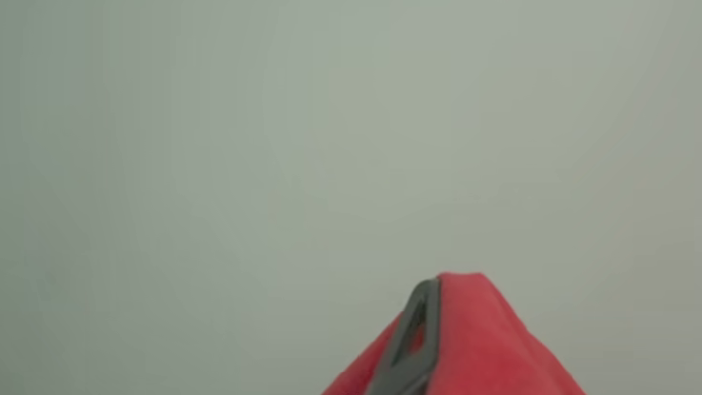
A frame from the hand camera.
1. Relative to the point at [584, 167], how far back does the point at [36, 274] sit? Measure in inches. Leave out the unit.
3.7
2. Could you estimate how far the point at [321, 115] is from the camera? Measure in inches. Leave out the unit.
24.2
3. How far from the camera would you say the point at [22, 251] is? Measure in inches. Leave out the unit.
26.4
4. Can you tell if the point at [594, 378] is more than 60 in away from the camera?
No.
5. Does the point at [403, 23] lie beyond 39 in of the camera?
No.
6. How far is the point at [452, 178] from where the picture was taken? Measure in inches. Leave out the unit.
23.7
